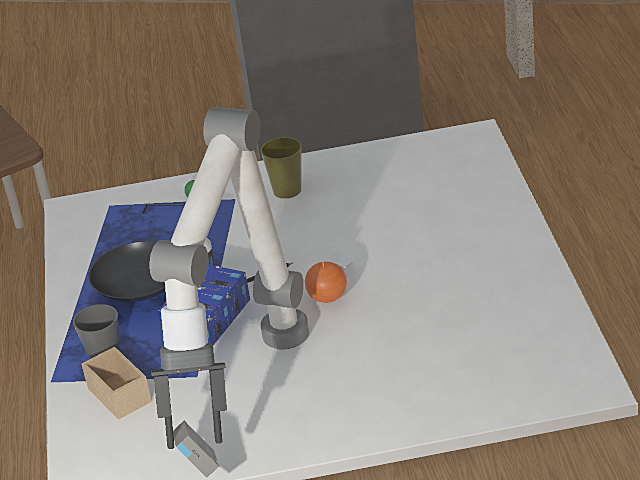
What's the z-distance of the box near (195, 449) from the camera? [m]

2.39

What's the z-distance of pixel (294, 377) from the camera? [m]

2.67

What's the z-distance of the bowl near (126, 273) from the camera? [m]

2.98

